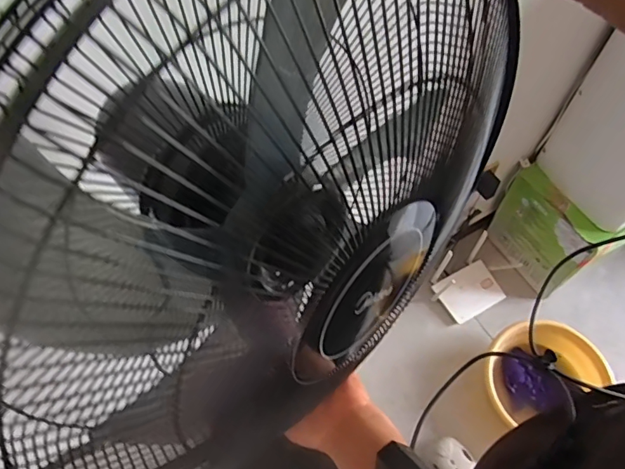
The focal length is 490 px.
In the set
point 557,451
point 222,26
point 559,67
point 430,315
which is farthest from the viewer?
point 430,315

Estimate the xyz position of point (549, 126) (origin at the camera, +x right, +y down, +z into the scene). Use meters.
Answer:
(0.591, -0.269, 1.192)

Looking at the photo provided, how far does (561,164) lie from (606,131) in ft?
0.478

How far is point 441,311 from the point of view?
1.357 meters

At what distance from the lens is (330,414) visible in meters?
0.438

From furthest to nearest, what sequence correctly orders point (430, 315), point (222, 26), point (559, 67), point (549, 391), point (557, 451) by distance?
point (430, 315)
point (549, 391)
point (559, 67)
point (557, 451)
point (222, 26)

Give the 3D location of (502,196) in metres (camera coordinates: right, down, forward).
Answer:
(0.561, -0.112, 1.409)

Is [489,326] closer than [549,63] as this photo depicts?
No

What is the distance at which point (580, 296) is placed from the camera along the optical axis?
1394mm

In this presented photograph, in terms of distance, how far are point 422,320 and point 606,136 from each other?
65.4 centimetres

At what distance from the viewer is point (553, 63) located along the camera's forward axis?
102.8 cm

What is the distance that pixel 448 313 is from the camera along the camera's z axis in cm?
135.3

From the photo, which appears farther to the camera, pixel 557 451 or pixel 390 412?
pixel 390 412

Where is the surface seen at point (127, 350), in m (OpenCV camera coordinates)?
(-0.109, 0.069, 0.292)

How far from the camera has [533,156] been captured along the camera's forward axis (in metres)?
1.278

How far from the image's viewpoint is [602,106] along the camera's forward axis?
1.087 metres

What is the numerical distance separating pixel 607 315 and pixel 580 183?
1.337 ft

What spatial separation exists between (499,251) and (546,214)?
262 mm

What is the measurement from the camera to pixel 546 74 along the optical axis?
3.488 ft

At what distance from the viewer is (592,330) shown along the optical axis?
1.358m

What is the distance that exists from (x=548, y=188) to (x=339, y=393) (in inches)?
38.97

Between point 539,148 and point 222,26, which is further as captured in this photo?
point 539,148

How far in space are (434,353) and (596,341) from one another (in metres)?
0.486
